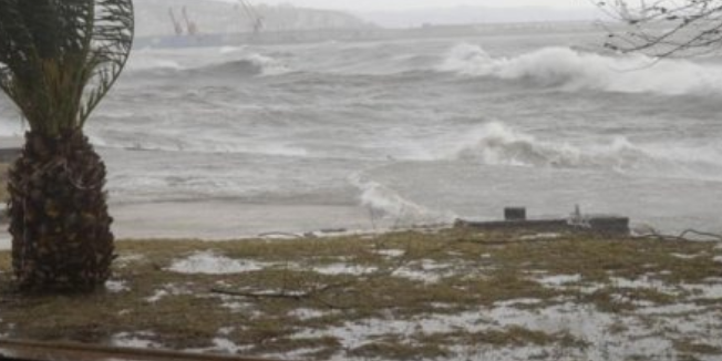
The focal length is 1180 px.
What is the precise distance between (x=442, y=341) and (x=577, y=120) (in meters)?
34.3

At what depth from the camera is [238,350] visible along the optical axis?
758cm

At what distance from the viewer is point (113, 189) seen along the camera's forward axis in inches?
913

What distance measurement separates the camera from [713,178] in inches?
1043

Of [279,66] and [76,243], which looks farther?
[279,66]

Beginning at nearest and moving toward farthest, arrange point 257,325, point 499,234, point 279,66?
point 257,325 → point 499,234 → point 279,66

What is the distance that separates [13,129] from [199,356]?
3825 centimetres

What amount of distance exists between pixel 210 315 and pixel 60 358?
1607mm

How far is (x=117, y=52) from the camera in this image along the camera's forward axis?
9666 millimetres

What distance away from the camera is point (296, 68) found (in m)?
76.7

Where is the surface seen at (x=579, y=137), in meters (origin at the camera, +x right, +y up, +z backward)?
(6.60, 1.30, -36.29)

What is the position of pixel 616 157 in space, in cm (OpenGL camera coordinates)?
(643, 59, -3038)

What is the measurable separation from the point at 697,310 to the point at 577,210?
6829mm

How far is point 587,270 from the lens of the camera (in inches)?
424

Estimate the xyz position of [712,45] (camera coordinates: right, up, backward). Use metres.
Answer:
(2.75, 1.06, -9.43)

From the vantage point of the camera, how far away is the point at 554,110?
45.0 m

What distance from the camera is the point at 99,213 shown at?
9.57 meters

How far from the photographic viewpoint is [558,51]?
2191 inches

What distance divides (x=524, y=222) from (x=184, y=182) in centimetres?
1136

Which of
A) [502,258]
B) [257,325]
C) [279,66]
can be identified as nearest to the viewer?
[257,325]

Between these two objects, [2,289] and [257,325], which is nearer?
[257,325]

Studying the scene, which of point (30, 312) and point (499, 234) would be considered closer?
point (30, 312)

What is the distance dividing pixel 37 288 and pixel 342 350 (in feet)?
10.5
